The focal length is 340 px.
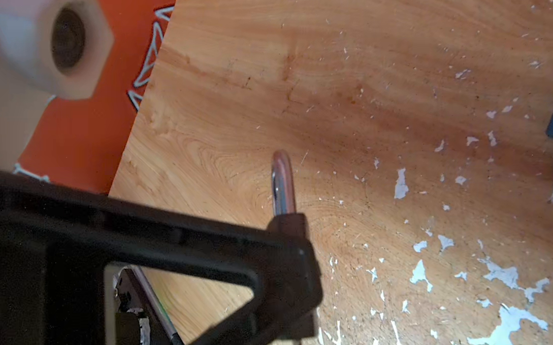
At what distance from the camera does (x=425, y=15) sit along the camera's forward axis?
234mm

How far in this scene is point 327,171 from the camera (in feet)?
0.879

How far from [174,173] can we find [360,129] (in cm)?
27.6

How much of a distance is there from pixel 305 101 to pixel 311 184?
2.88 inches

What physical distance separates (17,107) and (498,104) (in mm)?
222

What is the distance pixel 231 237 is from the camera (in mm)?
79

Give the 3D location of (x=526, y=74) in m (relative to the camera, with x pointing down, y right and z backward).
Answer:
(-0.051, 0.140, -0.181)

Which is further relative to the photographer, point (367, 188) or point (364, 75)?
point (364, 75)

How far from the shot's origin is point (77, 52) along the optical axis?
0.402ft

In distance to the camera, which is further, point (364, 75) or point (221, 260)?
point (364, 75)

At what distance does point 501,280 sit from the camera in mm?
167

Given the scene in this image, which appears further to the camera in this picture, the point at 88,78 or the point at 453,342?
the point at 453,342

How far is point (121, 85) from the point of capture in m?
0.615

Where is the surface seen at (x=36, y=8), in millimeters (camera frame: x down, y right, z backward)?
(-42, -66, -102)

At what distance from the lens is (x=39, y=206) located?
71 millimetres

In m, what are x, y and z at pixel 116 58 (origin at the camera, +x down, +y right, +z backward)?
(-0.176, -0.262, -0.598)

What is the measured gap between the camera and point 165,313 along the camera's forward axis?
40.1 centimetres

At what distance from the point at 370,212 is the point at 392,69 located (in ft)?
0.326

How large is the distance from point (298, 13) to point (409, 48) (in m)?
0.137

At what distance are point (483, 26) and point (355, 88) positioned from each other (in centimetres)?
9.3

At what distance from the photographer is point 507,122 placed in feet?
0.597

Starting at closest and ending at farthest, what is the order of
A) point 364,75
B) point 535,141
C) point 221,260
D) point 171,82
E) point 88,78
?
1. point 221,260
2. point 88,78
3. point 535,141
4. point 364,75
5. point 171,82

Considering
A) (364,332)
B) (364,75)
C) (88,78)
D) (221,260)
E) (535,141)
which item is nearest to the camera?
(221,260)
